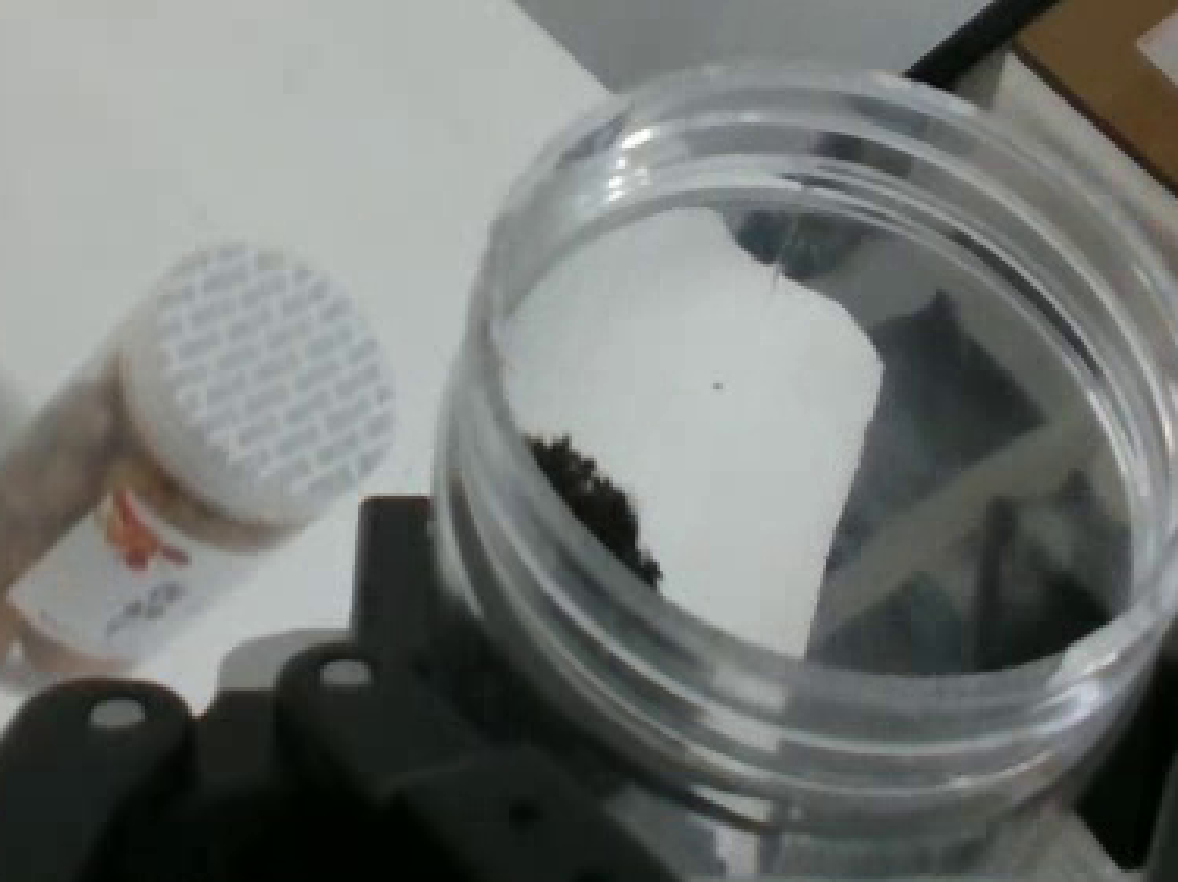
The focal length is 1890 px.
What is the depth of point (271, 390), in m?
0.420
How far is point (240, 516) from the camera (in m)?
0.415
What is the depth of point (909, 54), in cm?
115.8
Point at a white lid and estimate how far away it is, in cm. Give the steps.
Pixel: (259, 393)
Edge pixels: (160, 286), (356, 481)
Size in the image = √((356 - 160)² + (481 - 286)²) = 276 px
True size ≈ 6.1 cm
Depth = focal length × true size / size in the image = 1890 × 6.1 / 276 = 41.8 cm
